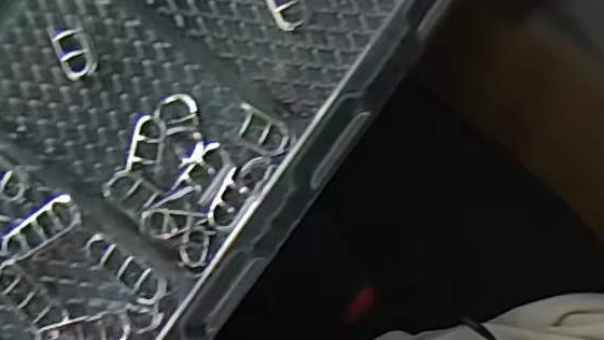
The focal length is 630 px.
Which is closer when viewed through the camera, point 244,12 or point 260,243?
point 260,243

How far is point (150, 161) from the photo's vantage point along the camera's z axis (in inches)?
14.82

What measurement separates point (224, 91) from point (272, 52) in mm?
36

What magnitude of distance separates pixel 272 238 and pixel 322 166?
0.05 metres

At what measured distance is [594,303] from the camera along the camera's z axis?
430 mm

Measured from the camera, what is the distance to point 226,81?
0.37m

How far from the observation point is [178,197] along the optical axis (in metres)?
0.37

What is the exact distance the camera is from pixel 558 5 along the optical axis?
2.959 feet

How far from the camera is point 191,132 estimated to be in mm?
370

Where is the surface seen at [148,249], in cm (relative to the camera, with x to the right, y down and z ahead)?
(-8.6, 4.5, 36.7)

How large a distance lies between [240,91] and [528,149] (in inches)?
22.38

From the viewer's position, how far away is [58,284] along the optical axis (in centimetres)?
38.8

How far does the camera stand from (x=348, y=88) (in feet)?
1.09

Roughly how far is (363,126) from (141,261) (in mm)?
148

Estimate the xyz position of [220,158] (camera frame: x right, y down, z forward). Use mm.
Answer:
(-46, -6, 369)

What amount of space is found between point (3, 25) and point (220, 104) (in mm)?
147

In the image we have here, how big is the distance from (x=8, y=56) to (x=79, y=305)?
157 mm

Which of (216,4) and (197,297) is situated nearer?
(197,297)

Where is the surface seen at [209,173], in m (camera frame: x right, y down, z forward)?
(-0.052, 0.002, 0.369)

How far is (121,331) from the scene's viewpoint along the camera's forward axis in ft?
1.22
